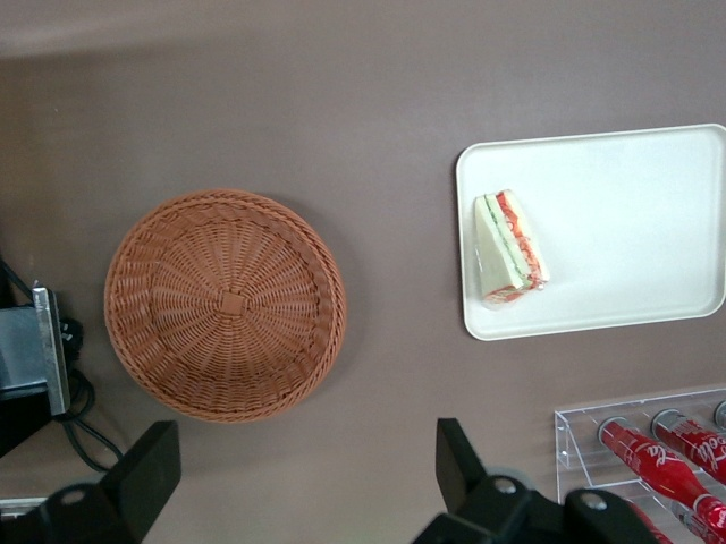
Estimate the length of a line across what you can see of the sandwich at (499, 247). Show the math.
Actual span ~ 7.3 cm
Edge pixels: (478, 256), (531, 234)
Apparent span = sqrt((531 - 478)**2 + (256 - 234)**2) = 57 px
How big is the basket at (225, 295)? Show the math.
Actual span ~ 28.9 cm
Edge pixels: (106, 306), (345, 306)
Apparent span = 345 - 106 = 239 px
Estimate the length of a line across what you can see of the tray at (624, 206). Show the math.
Actual span ~ 26.6 cm
Edge pixels: (587, 135), (603, 326)
Apparent span = sqrt((603 - 587)**2 + (326 - 135)**2) = 192 px
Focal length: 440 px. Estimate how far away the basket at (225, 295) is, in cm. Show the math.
Depth = focal length * actual span / apparent span = 440 * 28.9 / 239 = 53.2 cm
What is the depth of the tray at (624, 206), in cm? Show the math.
Depth = focal length * actual span / apparent span = 440 * 26.6 / 192 = 61.0 cm
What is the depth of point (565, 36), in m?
0.558
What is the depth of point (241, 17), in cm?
53.4
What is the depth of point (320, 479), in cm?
64.5
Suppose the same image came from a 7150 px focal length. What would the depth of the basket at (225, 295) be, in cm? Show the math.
Depth = focal length * actual span / apparent span = 7150 * 28.9 / 239 = 864.6 cm
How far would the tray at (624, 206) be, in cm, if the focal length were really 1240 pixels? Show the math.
Depth = focal length * actual span / apparent span = 1240 * 26.6 / 192 = 171.8 cm
